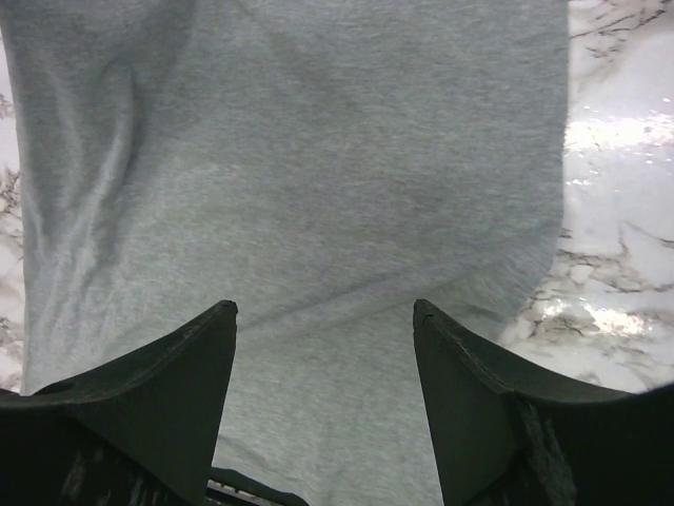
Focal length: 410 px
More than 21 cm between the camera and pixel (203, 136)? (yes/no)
yes
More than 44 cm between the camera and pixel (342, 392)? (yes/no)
no
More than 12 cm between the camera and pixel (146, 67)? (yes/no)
yes
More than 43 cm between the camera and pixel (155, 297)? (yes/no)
no
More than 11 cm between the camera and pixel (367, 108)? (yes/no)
yes
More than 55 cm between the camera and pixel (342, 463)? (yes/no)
no
